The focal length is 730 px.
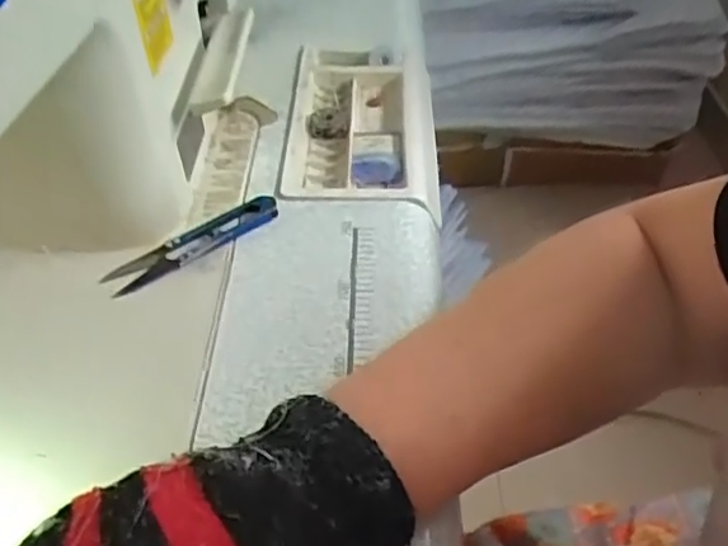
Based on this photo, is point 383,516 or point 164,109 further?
point 164,109

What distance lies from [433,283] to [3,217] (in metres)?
0.24

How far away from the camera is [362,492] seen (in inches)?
9.70

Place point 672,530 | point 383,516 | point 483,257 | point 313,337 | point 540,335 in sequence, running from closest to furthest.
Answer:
point 383,516 → point 540,335 → point 313,337 → point 672,530 → point 483,257

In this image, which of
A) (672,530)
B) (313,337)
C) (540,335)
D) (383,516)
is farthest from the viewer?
(672,530)

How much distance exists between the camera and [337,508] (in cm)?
24.2

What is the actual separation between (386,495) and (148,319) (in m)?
0.19

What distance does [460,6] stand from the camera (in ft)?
4.26

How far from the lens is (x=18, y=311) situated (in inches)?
15.52

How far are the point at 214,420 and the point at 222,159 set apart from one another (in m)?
0.20

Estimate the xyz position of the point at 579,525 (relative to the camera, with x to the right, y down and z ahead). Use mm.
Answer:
(139, 162, 467)

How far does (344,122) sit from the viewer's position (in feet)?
1.70

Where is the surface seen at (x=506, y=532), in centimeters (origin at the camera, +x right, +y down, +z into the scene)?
(9.1, 16.5, 46.3)

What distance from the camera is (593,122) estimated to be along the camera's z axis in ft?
4.66

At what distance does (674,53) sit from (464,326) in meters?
1.31

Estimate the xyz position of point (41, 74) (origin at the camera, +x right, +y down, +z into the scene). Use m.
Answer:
(-0.163, -0.101, 0.367)

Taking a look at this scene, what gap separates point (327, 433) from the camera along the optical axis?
0.845 feet

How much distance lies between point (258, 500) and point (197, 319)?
0.580ft

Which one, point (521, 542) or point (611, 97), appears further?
point (611, 97)

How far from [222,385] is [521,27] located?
1.19 m

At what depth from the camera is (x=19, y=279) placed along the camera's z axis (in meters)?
0.40

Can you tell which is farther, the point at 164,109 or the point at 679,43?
the point at 679,43

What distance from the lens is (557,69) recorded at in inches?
51.28
